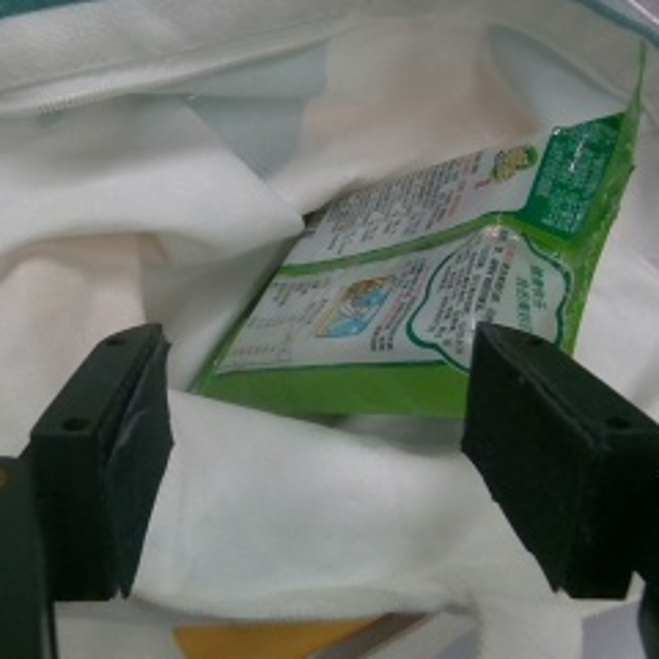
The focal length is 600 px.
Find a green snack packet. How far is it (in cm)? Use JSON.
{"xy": [459, 245], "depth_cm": 17.2}
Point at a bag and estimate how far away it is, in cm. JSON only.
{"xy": [83, 152], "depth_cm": 18.9}
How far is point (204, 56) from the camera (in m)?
0.177
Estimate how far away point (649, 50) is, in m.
0.201
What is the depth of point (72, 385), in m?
0.084
